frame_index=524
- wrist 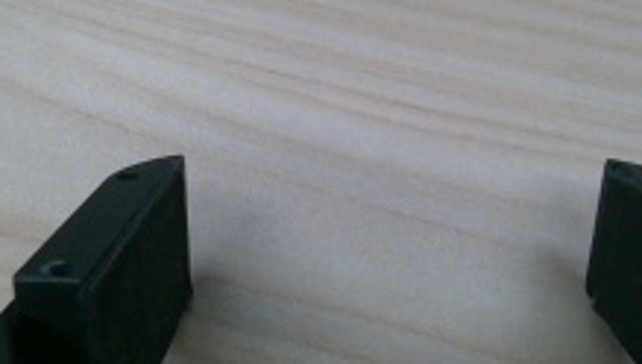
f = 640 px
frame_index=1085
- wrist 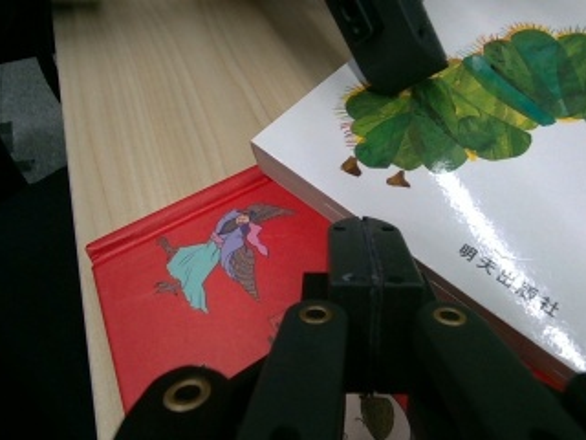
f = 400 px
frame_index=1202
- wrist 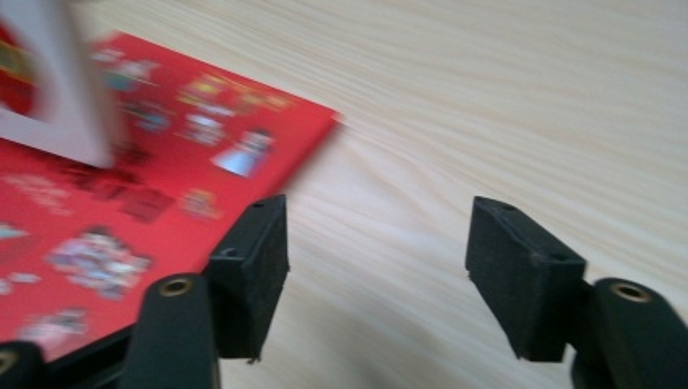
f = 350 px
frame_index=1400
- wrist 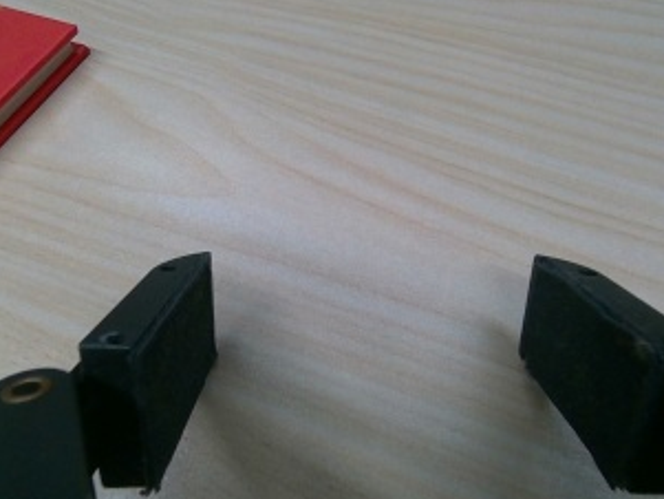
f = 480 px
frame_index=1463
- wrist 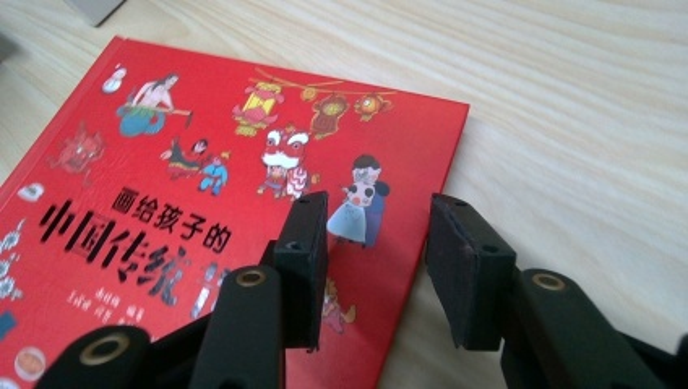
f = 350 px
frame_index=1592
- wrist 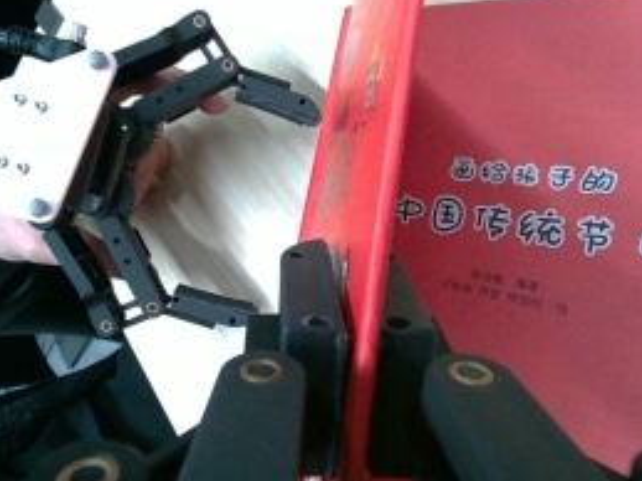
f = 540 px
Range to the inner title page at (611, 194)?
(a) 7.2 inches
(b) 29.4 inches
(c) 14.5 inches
a
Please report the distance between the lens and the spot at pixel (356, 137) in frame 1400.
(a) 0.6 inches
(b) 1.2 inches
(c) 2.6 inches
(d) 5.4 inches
d
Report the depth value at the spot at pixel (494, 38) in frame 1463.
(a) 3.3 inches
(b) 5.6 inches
b
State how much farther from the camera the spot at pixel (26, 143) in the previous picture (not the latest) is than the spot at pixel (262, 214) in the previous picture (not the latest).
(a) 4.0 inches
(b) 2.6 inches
b
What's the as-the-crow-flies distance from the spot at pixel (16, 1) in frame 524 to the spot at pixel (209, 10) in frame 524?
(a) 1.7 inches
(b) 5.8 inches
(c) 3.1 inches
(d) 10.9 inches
a
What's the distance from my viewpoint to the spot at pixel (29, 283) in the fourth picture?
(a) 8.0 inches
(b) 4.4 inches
b
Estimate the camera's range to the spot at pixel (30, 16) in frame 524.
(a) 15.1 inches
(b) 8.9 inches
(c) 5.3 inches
c
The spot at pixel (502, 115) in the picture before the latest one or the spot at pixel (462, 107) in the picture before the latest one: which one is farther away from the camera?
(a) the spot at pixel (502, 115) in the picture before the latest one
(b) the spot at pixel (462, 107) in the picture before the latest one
a
